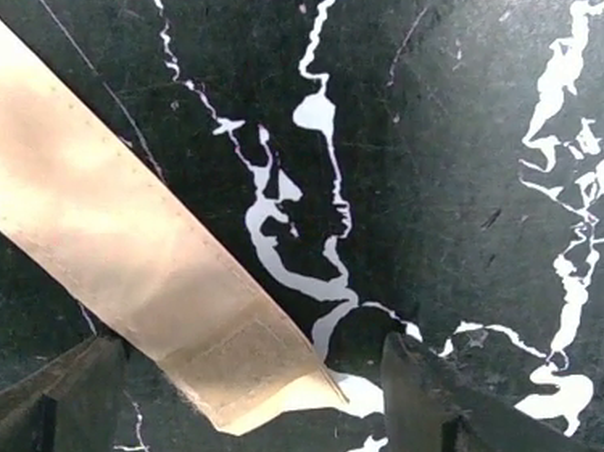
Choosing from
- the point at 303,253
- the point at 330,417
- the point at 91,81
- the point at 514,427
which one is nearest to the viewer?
the point at 514,427

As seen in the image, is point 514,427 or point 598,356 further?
point 598,356

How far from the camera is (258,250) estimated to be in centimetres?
13.5

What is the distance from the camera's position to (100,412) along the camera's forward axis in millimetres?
123

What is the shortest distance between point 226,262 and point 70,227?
30 mm

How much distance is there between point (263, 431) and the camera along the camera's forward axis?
0.166 meters

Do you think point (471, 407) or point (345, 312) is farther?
point (345, 312)

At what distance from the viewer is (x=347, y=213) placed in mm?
131

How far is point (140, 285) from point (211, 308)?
15 millimetres

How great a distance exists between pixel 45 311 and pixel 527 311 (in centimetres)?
10.0

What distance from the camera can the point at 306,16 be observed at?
0.111 meters

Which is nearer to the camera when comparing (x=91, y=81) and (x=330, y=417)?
(x=91, y=81)

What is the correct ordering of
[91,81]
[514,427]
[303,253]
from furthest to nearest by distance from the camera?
[303,253]
[91,81]
[514,427]

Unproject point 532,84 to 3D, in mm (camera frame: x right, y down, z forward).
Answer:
(38, -23, 118)

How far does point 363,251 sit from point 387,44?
0.134 feet

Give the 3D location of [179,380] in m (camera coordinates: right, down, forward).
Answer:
(-0.027, 0.034, 0.150)

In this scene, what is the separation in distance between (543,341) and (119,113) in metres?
0.099

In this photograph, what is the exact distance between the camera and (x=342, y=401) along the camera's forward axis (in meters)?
0.158

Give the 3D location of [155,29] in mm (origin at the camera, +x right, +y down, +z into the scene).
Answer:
(-23, -31, 111)

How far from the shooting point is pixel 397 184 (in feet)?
0.419

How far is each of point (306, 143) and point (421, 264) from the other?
0.115ft

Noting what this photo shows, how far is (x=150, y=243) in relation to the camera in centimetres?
13.1

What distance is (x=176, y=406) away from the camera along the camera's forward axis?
0.524 ft
